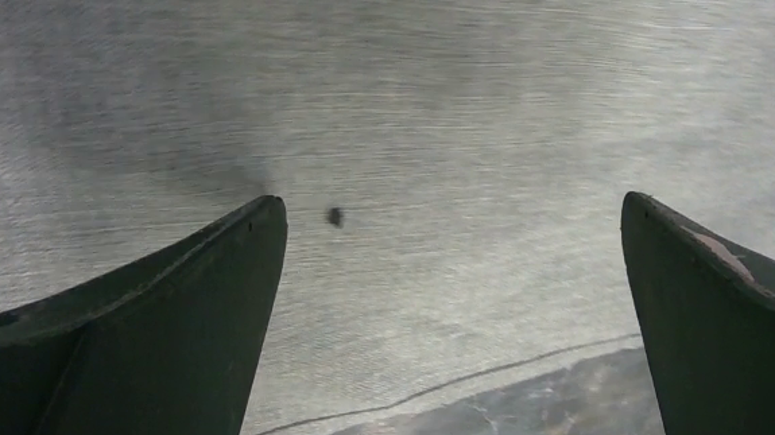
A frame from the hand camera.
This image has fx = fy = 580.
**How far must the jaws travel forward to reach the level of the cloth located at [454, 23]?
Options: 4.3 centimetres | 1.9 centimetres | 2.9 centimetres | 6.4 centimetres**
4.3 centimetres

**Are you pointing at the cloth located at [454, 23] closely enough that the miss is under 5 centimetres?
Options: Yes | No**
Yes

